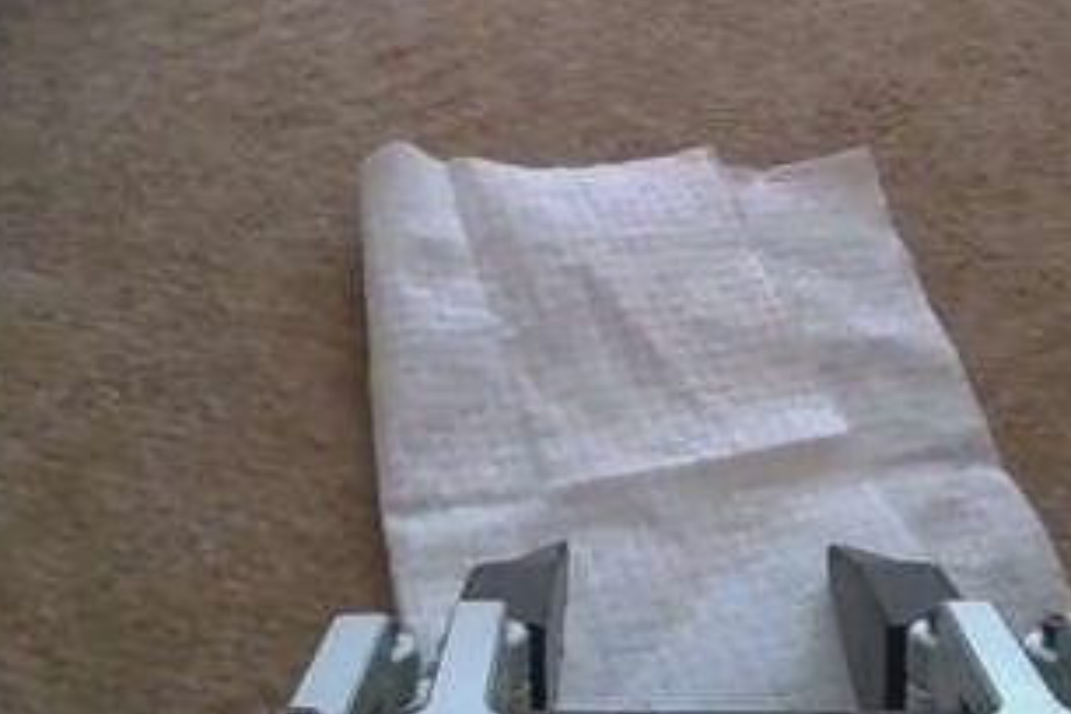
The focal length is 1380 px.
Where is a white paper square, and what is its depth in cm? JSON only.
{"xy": [670, 386], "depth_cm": 26.5}
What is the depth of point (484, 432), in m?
0.253
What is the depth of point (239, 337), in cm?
27.3
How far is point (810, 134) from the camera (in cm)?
33.4
